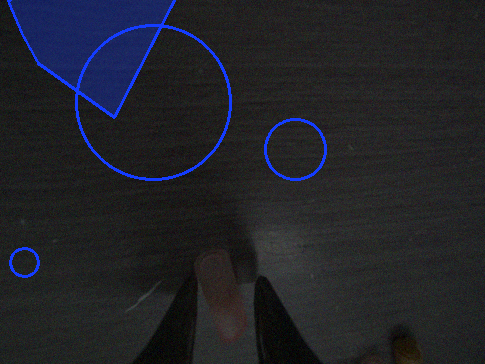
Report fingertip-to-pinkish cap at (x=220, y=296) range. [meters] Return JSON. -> {"answer_m": 0.011}
